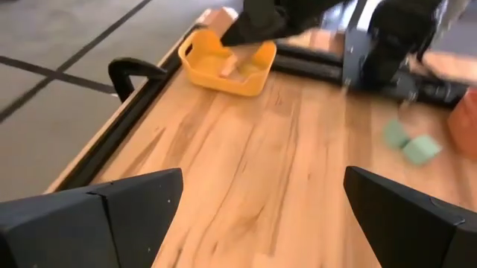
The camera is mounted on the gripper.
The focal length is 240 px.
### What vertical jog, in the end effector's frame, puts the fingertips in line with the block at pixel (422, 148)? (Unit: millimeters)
74mm down

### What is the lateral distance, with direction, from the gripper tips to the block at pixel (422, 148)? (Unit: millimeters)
243mm to the right

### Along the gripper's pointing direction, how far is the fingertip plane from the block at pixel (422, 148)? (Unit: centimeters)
21.2cm

